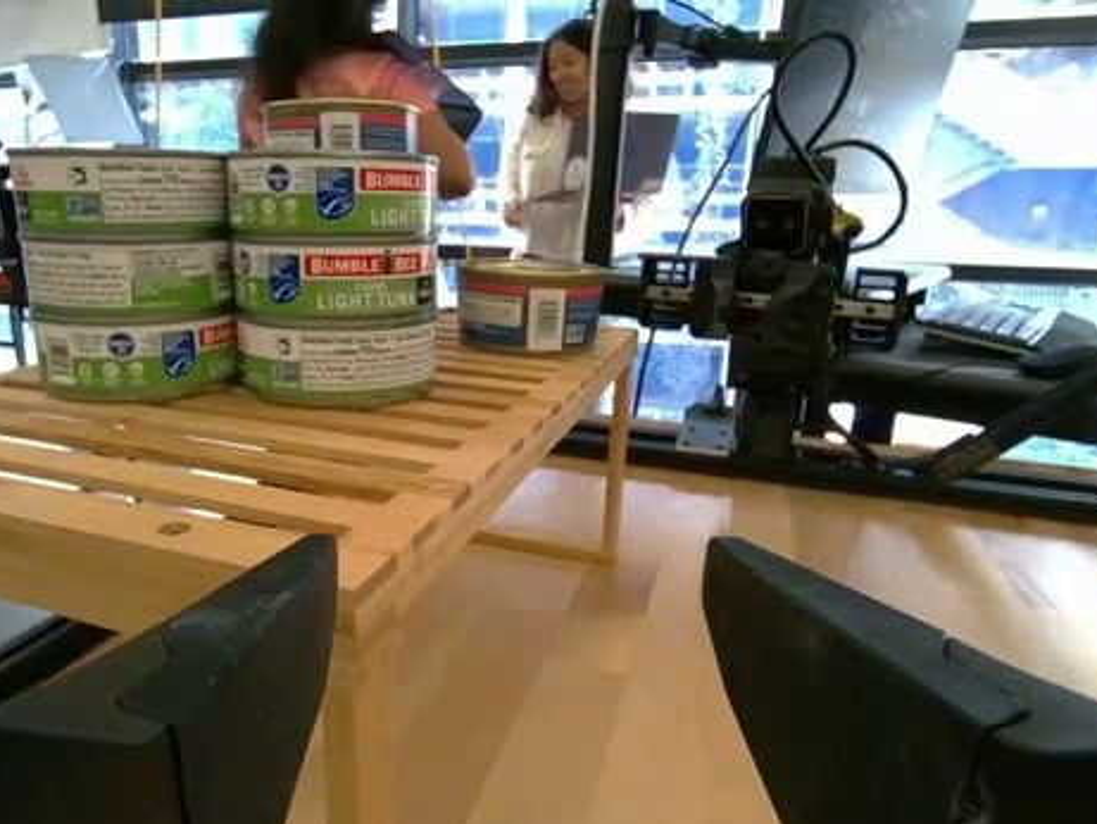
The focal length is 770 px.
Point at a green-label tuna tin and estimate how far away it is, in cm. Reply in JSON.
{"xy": [322, 194], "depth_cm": 27.9}
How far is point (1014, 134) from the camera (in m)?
2.69
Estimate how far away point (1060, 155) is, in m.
2.67
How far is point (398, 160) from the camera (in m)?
0.29
